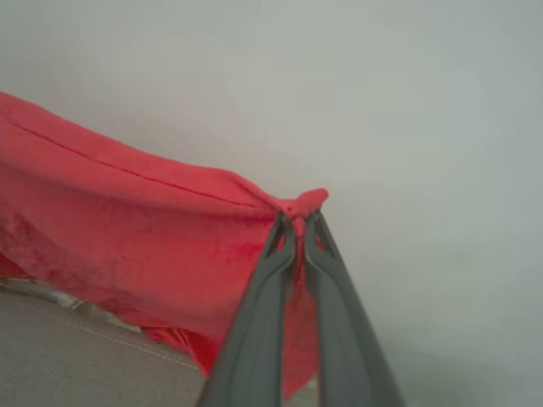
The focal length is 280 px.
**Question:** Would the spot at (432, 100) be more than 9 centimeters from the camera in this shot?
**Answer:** yes

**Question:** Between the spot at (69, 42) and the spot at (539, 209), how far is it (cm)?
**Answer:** In the real scene, the spot at (539, 209) and the spot at (69, 42) are separated by 46.1 centimeters, point to point.

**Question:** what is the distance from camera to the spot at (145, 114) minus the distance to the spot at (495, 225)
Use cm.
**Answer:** The extra depth of the spot at (145, 114) over the spot at (495, 225) is 4.5 centimeters.

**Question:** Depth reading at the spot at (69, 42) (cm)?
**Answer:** As far as I can tell, the spot at (69, 42) is 26.9 centimeters from the camera.

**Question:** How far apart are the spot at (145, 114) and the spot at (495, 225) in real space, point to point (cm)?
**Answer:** Measured point to point, the spot at (145, 114) and the spot at (495, 225) are 35.7 centimeters apart.

